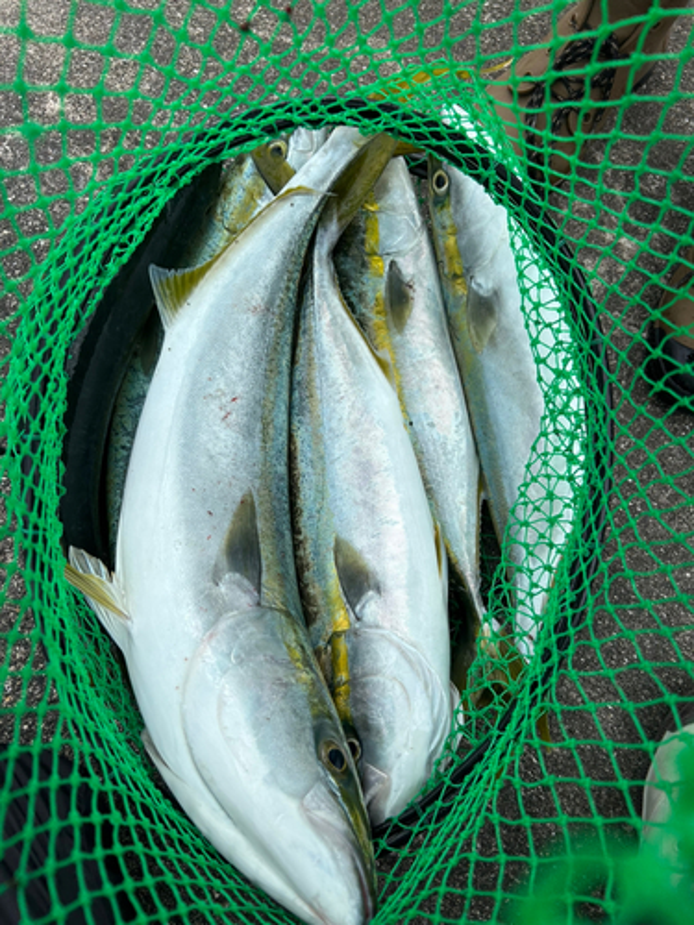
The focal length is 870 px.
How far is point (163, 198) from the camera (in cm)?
76.2
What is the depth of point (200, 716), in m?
0.622
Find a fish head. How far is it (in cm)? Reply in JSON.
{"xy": [395, 718], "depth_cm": 67.4}
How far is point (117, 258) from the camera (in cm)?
77.7
